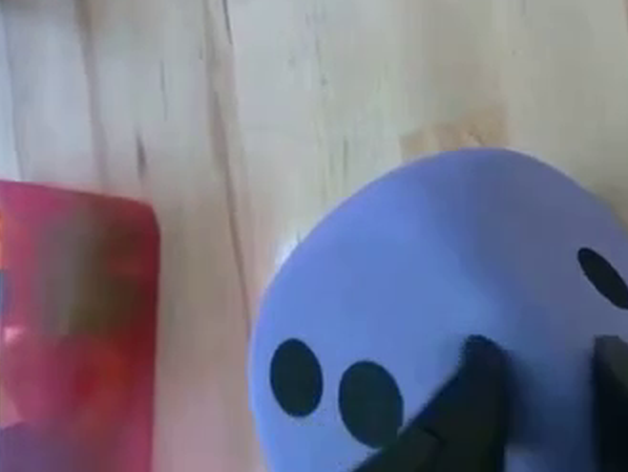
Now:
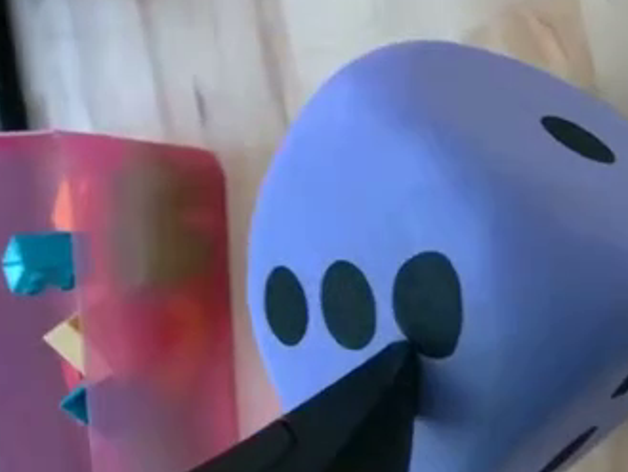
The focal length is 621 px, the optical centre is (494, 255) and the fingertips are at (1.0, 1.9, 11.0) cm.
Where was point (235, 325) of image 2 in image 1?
[159, 379]
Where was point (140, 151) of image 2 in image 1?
[78, 201]
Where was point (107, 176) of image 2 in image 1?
[41, 223]
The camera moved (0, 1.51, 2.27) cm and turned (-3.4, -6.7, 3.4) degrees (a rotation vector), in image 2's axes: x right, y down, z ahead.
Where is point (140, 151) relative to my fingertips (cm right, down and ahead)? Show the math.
Match in image 1: (78, 201)
Lens distortion: small
Without the rotation = (78, 201) rotated by (3.4, 6.7, -3.4) degrees = (171, 190)
Shift in y = 190 - 151 = 39 px
Pixels from centre = 190 - 255 = -65 px
Depth = (focal length * move down - pixels from centre * move ahead) / shift = (621 * 1.51 - (-65) * 2.27) / 39 = (937.71 - (-147.55)) / 39 = 1085.26 / 39 = 27.8 cm
Right of the camera ~ -16.0 cm
Down from the camera ~ -4.7 cm
From the fingertips = (right, down, depth) - fingertips = (-16.0, -4.7, 27.8) - (1.0, 1.9, 11.0) = (-17.0, -6.6, 16.8) cm
Is that point where the fingertips would close? no
